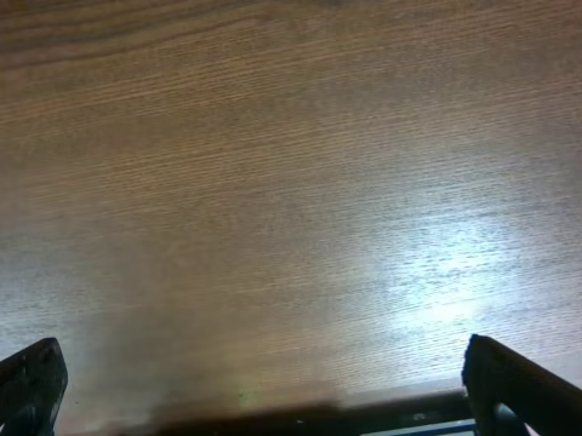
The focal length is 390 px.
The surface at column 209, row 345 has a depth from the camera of 31.2 cm.
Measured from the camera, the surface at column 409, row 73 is 25.4 cm away.
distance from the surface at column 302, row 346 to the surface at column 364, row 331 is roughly 5.0 cm
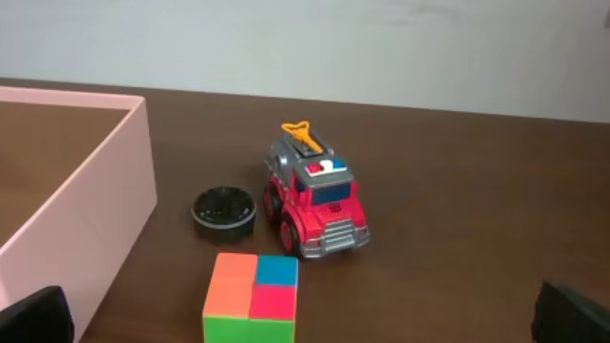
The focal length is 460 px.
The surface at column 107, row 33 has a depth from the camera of 59.9 cm.
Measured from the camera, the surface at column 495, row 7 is 55.5 cm away.
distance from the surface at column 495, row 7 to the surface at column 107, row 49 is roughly 51.1 cm
